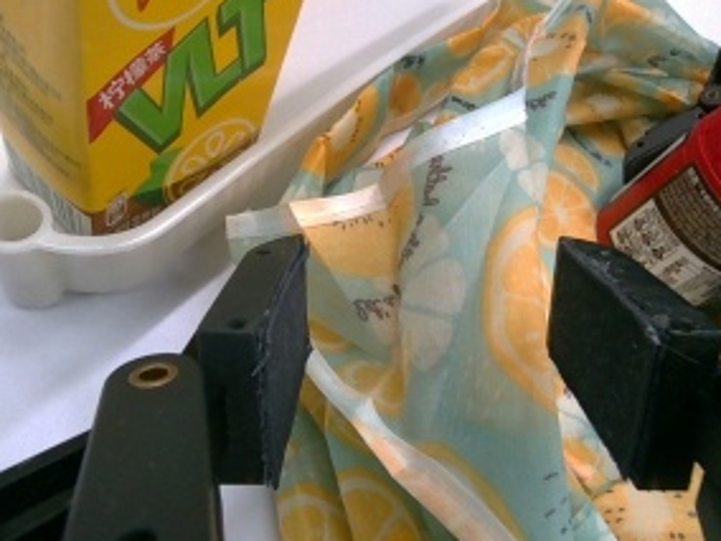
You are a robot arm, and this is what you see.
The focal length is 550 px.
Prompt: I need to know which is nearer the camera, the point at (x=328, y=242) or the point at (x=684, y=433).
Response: Should be the point at (x=684, y=433).

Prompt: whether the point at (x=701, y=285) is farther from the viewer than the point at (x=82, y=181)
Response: yes

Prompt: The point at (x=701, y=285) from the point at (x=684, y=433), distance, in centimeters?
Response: About 16.3 cm apart.

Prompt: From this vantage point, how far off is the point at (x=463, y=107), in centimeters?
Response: The point at (x=463, y=107) sits about 16.9 cm away.

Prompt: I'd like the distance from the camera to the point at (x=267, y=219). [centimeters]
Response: Maybe 14.9 cm.

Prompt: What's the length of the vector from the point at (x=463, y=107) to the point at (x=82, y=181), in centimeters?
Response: About 10.9 cm, straight-line.

